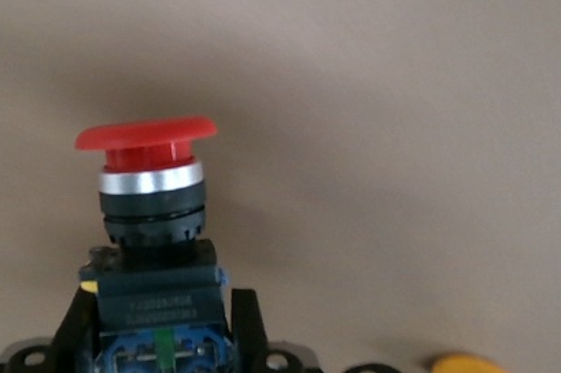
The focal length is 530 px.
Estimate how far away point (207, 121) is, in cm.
15.0
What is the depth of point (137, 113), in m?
0.24
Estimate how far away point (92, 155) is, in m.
0.24
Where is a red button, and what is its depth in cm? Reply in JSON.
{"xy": [146, 144], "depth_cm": 13.6}
